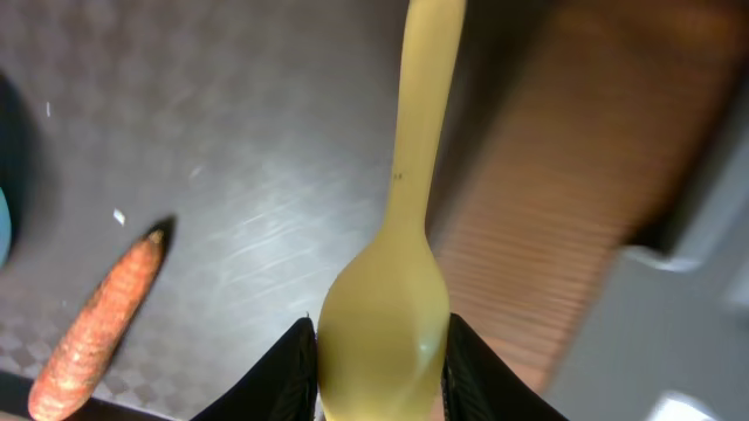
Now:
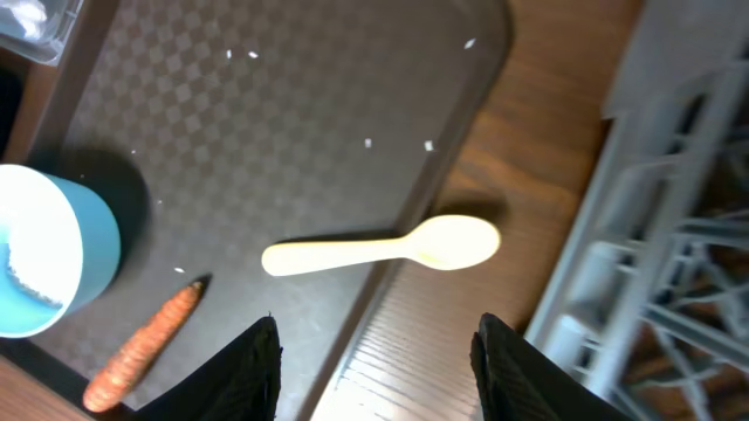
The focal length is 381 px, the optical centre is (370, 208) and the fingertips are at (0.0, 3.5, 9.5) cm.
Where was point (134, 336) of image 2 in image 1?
[76, 323]
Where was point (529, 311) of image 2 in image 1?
[665, 209]
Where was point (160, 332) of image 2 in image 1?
[117, 312]
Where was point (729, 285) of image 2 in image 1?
out of view
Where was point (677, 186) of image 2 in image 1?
out of view
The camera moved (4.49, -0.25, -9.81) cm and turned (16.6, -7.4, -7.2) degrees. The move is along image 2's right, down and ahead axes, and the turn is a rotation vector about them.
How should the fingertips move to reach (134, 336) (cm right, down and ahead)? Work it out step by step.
Match in image 1: (76, 323)
Lens distortion: small
With the camera's turn undone = (76, 323) rotated by (-16.6, 7.4, 7.2) degrees = (100, 402)
Disparity in y = 402 - 336 = 66 px
Pixels from centre = 402 - 208 = 194 px
Depth = (focal length · move down - pixels from centre · move ahead) / disparity = (381 · (-0.25) - 194 · (-9.81)) / 66 = (-95.25 - (-1903.14)) / 66 = 1807.89 / 66 = 27.4 cm
Right of the camera ≈ -17.3 cm
Down from the camera ≈ 9.3 cm
From the fingertips = (right, down, depth) - fingertips = (-17.3, 9.3, 27.4) - (0.0, 3.5, 9.5) = (-17.3, 5.8, 17.9) cm
Between the fingers? no
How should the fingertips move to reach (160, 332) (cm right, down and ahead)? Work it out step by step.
Match in image 1: (117, 312)
Lens distortion: small
With the camera's turn undone = (117, 312) rotated by (-16.6, 7.4, 7.2) degrees = (141, 397)
Disparity in y = 397 - 332 = 65 px
Pixels from centre = 397 - 208 = 189 px
Depth = (focal length · move down - pixels from centre · move ahead) / disparity = (381 · (-0.25) - 189 · (-9.81)) / 65 = (-95.25 - (-1854.09)) / 65 = 1758.84 / 65 = 27.1 cm
Right of the camera ≈ -15.1 cm
Down from the camera ≈ 9.0 cm
From the fingertips = (right, down, depth) - fingertips = (-15.1, 9.0, 27.1) - (0.0, 3.5, 9.5) = (-15.1, 5.5, 17.6) cm
Between the fingers? no
